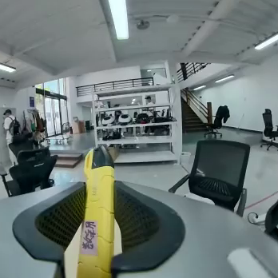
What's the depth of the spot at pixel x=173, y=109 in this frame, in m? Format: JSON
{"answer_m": 3.120}
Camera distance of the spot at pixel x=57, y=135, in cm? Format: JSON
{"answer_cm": 453.4}
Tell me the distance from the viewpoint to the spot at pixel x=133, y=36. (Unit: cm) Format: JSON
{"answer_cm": 199.6}
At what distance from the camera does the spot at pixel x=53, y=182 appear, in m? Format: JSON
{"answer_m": 1.976}
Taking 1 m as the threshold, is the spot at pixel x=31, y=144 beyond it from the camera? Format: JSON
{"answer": true}
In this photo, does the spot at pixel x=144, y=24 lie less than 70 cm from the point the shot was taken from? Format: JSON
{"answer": false}
